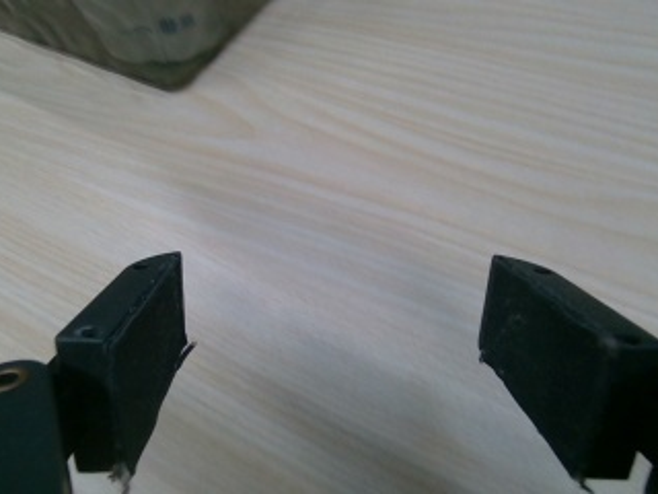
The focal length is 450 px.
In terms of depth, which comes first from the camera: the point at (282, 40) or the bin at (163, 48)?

The bin at (163, 48), it seems.

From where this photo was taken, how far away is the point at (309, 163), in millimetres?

Roughly 172 millimetres from the viewpoint.

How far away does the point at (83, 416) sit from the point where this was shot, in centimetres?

Roughly 6 centimetres.

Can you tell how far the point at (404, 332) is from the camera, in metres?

0.14 metres from the camera.

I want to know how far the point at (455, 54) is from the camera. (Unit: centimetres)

That's 21 centimetres.

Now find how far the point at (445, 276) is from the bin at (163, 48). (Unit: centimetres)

They're about 14 centimetres apart.

